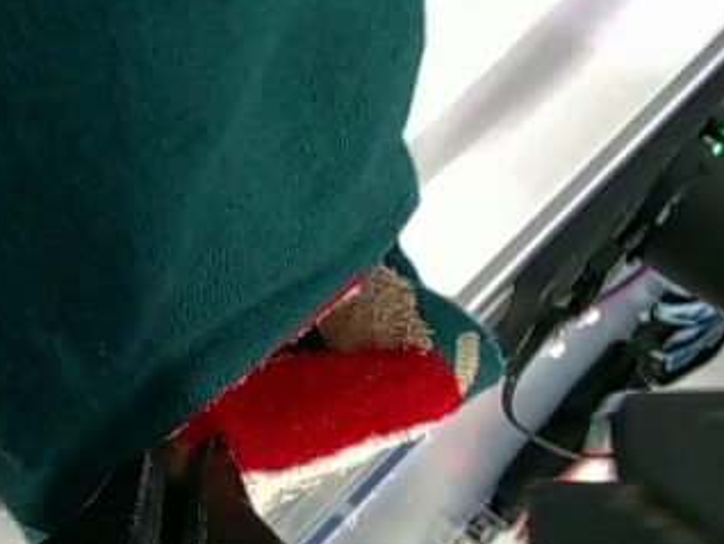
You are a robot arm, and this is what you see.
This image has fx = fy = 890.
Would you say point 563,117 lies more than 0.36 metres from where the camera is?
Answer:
No
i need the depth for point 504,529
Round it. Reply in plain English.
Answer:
The distance between the lens and point 504,529 is 0.78 metres.
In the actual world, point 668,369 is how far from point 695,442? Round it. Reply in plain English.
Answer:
A string stretched from point 668,369 to point 695,442 would measure 0.71 metres.
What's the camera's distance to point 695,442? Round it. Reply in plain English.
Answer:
In this image, the depth of point 695,442 is roughly 0.13 metres.
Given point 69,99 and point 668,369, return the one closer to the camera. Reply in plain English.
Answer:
Looking at point 69,99 and point 668,369, the camera sits closer to point 69,99.
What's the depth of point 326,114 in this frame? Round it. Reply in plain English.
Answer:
Point 326,114 sits 0.12 metres from the camera.
